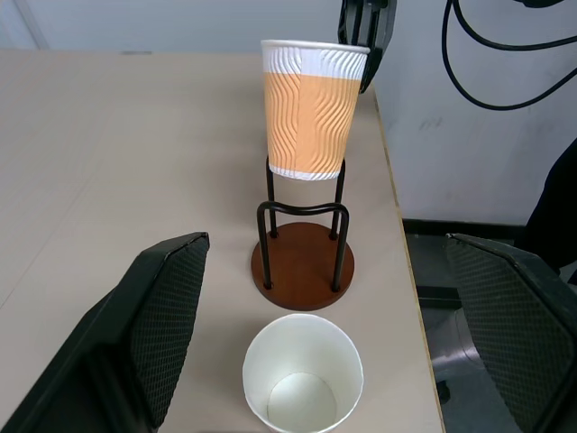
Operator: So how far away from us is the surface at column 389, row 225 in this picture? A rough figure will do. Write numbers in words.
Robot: fifteen inches
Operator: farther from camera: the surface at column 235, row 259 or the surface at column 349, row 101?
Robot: the surface at column 235, row 259
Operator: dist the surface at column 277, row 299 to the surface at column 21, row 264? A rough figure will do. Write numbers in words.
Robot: ten inches
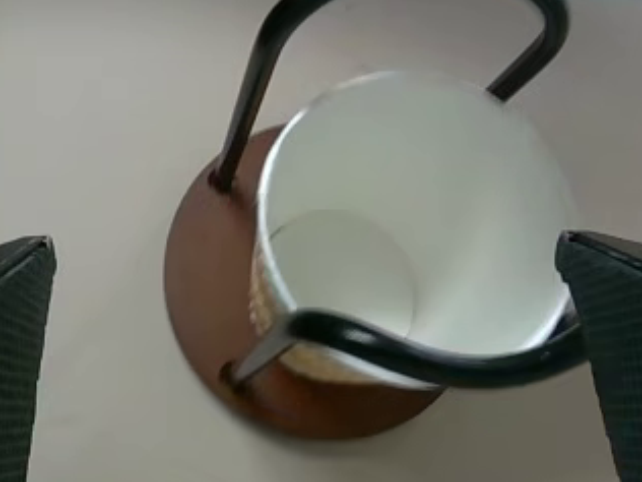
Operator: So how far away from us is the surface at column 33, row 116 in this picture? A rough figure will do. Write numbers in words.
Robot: ten inches
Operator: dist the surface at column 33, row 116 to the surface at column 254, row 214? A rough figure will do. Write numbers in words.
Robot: three inches
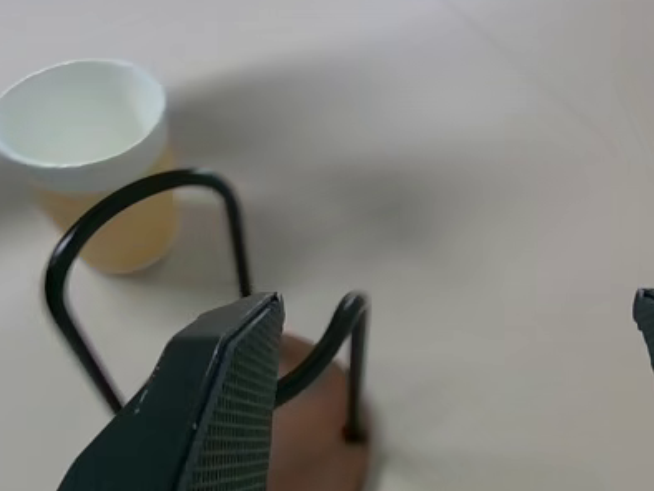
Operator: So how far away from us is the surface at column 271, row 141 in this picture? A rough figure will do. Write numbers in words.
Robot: sixteen inches
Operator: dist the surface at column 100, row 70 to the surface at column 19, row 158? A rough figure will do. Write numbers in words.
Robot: two inches
